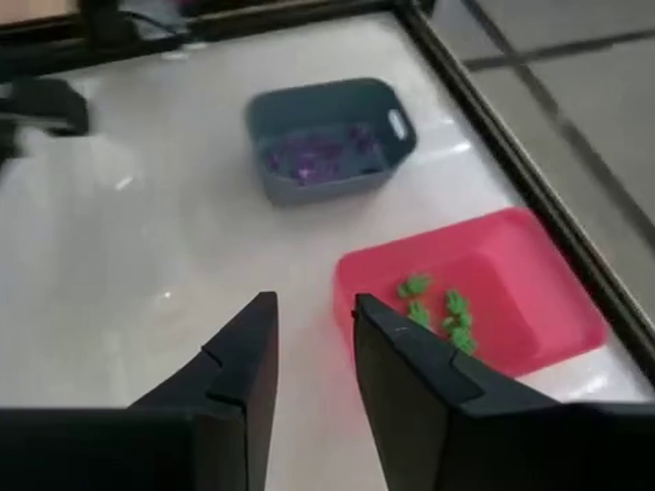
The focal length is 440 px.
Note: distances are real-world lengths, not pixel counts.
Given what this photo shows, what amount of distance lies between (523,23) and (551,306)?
78.40 inches

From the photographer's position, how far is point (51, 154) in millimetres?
411

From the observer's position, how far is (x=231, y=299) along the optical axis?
0.377 metres

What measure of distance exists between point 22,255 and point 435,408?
0.410 meters

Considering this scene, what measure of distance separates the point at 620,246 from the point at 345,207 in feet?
4.667

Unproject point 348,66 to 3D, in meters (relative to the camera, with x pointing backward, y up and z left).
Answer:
(-0.521, 0.210, -0.023)

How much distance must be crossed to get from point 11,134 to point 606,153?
6.228 ft

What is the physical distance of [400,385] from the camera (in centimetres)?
7.8

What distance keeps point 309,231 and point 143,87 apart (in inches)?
9.67

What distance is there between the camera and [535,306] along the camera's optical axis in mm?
410

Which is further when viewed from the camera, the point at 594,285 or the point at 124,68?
the point at 124,68

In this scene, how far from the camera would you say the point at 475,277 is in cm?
42.0

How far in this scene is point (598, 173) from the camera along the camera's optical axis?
65.00 inches

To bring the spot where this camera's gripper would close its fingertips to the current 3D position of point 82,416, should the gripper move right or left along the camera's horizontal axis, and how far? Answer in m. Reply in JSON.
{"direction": "left", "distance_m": 0.019}

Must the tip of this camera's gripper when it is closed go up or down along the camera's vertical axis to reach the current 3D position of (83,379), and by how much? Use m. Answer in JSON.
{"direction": "down", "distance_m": 0.088}

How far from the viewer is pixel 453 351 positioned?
0.256 ft

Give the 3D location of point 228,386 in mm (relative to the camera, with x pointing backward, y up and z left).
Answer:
(-62, -20, 14)

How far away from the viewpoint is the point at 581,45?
1981 mm

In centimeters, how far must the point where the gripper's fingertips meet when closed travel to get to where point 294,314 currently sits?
27.5

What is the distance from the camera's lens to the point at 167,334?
0.355m

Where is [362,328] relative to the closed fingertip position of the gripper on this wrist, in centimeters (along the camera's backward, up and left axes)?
(1.3, 0.0, -0.8)

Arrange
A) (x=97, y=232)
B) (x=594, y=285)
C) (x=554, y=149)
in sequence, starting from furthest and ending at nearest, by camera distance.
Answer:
1. (x=554, y=149)
2. (x=594, y=285)
3. (x=97, y=232)

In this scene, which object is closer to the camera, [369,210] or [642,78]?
[369,210]

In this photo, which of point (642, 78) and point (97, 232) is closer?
point (97, 232)

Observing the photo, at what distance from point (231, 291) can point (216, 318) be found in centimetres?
2.7

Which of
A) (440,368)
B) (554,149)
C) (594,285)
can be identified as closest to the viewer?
(440,368)

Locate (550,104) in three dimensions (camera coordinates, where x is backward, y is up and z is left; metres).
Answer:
(-1.782, 0.542, -0.849)
